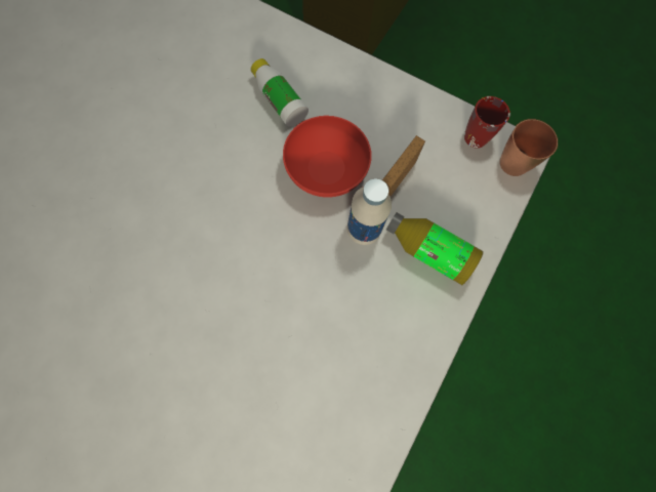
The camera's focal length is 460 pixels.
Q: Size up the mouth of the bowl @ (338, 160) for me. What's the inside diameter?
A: ~12.5 centimeters
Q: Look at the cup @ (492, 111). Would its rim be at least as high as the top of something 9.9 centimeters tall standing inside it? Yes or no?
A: no
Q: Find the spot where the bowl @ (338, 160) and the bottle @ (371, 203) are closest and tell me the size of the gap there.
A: ~2.3 centimeters
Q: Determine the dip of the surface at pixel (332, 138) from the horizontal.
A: ~39°
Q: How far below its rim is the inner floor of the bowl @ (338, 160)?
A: ~4.3 centimeters
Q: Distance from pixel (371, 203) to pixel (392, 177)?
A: ~9.9 centimeters
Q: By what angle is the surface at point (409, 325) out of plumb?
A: ~90°
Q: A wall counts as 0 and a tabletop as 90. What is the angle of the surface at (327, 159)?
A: ~90°
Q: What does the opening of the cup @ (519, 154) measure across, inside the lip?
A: ~6.2 centimeters
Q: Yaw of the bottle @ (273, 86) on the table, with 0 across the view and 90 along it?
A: ~55°
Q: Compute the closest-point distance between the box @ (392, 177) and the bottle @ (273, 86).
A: ~16.7 centimeters
